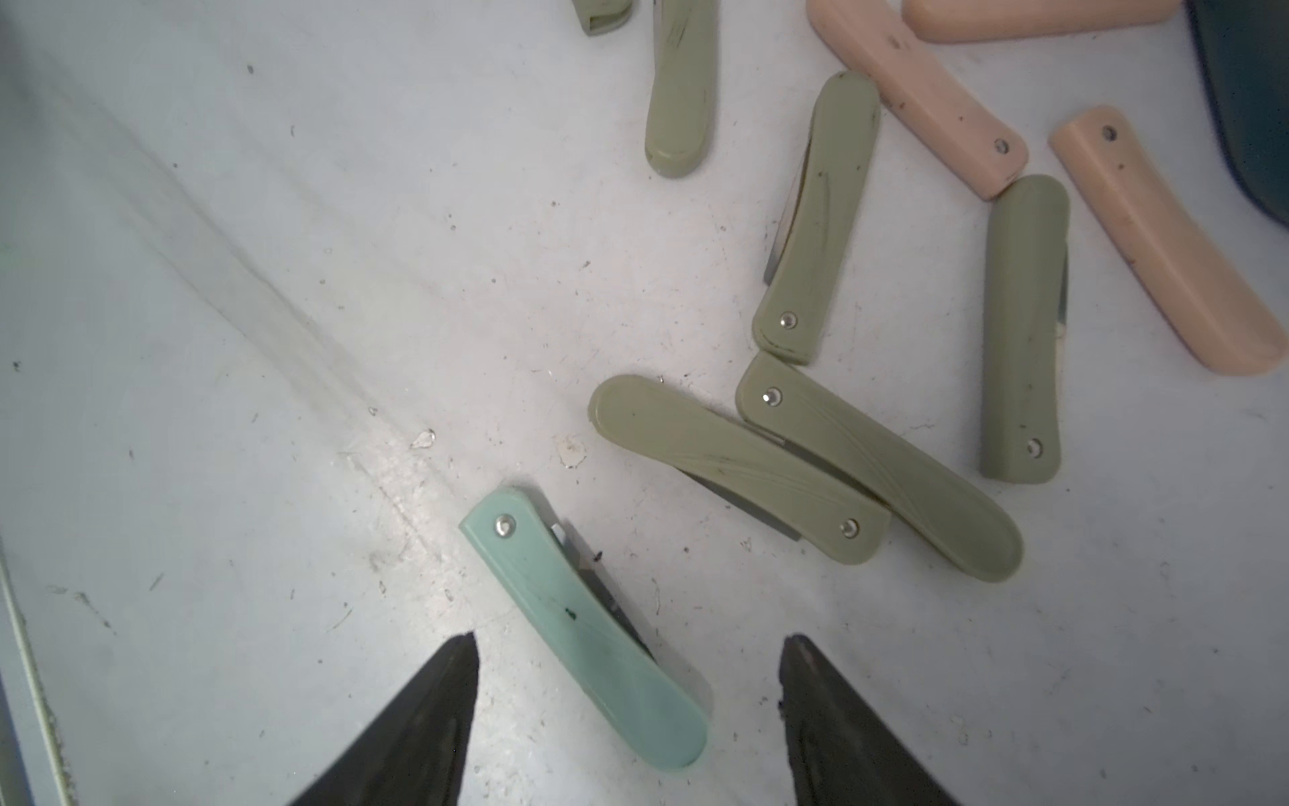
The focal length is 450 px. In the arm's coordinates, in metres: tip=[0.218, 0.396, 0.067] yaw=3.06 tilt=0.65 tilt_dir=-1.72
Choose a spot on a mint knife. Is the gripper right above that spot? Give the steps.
Mint knife: pixel (583, 629)
Spot straight below the gripper: (622, 602)
Gap right in the image ≈ -0.012 m
Gap up in the image ≈ -0.008 m
Image right, in the arm's axes = (cos(yaw), sin(yaw)) = (cos(3.06), sin(3.06)) = (-0.997, 0.082)
Image up, in the arm's axes = (-sin(yaw), cos(yaw)) = (-0.082, -0.997)
Move = gap right * image right + gap up * image up = -0.012 * (-0.997, 0.082) + (-0.008) * (-0.082, -0.997) = (0.013, 0.007) m
New position = tip + move = (0.218, 0.396) + (0.013, 0.007) = (0.231, 0.403) m
Length of the move = sqrt(0.013^2 + 0.007^2) = 0.015 m
Lined up (within 0.02 m)? 0.015 < 0.02, so yes
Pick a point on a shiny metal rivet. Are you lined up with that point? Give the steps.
Shiny metal rivet: pixel (503, 526)
Spot straight below the gripper: (622, 602)
Gap right in the image ≈ -0.038 m
Gap up in the image ≈ 0.022 m
Image right, in the arm's axes = (cos(yaw), sin(yaw)) = (cos(3.06), sin(3.06)) = (-0.997, 0.082)
Image up, in the arm's axes = (-sin(yaw), cos(yaw)) = (-0.082, -0.997)
Move = gap right * image right + gap up * image up = -0.038 * (-0.997, 0.082) + 0.022 * (-0.082, -0.997) = (0.036, -0.025) m
New position = tip + move = (0.218, 0.396) + (0.036, -0.025) = (0.254, 0.371) m
Length of the move = sqrt(0.036^2 + (-0.025)^2) = 0.044 m
Lined up (within 0.02 m)? 0.044 >= 0.02, so no
